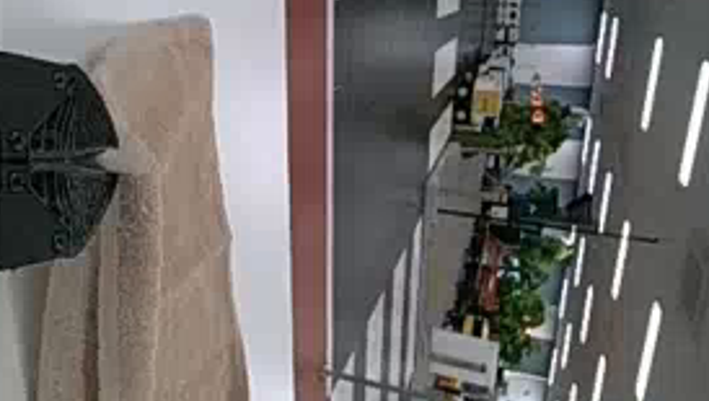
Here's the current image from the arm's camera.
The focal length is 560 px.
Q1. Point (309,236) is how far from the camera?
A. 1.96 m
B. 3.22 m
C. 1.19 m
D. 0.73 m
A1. B.

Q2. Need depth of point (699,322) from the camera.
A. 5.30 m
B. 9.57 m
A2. A.

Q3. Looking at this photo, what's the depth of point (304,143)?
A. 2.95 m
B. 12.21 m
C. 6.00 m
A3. A.

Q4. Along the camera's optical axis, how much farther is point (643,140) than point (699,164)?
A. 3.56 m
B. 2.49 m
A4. B.

